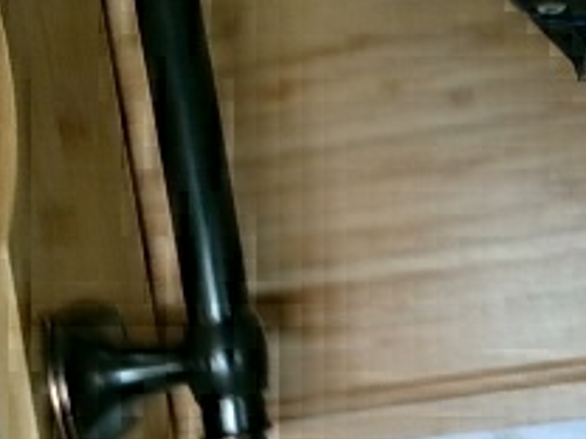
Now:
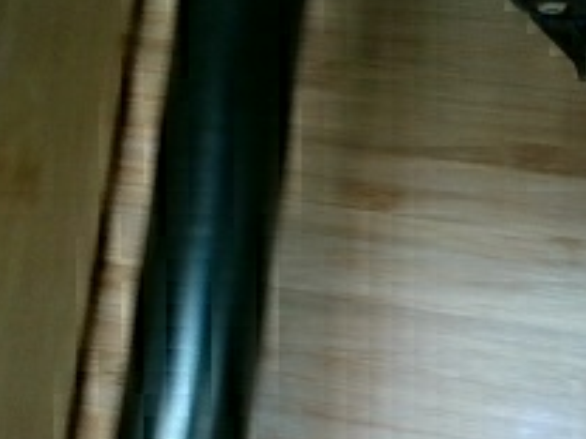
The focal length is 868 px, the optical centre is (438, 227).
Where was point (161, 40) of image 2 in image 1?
[131, 35]
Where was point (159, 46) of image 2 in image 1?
[130, 41]
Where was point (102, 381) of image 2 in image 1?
[158, 239]
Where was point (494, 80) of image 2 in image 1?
[319, 7]
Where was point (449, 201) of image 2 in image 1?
[315, 84]
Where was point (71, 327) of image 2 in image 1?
[131, 212]
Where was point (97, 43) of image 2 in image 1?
[92, 53]
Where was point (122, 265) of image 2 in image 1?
[146, 170]
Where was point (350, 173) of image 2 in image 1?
[256, 84]
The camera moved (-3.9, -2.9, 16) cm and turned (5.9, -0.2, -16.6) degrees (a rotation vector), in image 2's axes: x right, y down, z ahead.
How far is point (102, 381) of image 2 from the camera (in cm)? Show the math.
In image 1: (158, 239)
Lens distortion: small
With the camera's turn undone = (158, 239) rotated by (-5.9, 0.2, 16.6) degrees = (156, 247)
Parallax in y = 247 - 381 = -134 px
Pixels from centre = 247 - 227 = 20 px
Depth = (focal length * move down - pixels from centre * move ahead) / parallax = (868 * (-2.9) - 20 * 16) / (-134) = (-2517.2 - 320) / (-134) = -2837.2 / (-134) = 21.2 cm
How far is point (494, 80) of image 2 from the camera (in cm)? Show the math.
In image 1: (319, 7)
Lens distortion: small
With the camera's turn undone = (319, 7) rotated by (-5.9, 0.2, 16.6) degrees = (378, 75)
Parallax in x = 378 - 494 = -116 px
Pixels from centre = 378 - 438 = -60 px
Depth = (focal length * move right - pixels from centre * move ahead) / parallax = (868 * (-3.9) - (-60) * 16) / (-116) = (-3385.2 - (-960)) / (-116) = -2425.2 / (-116) = 20.9 cm
